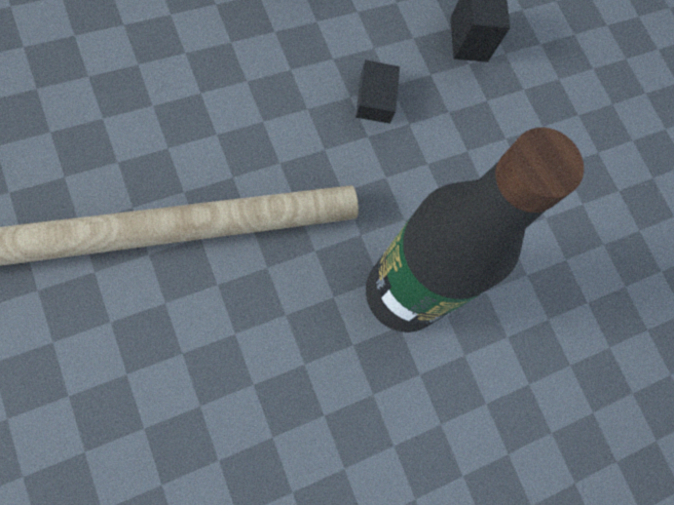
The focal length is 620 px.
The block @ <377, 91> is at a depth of forty-eight centimetres.
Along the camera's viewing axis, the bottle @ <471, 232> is twenty-nine centimetres out.
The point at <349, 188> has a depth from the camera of forty-five centimetres.
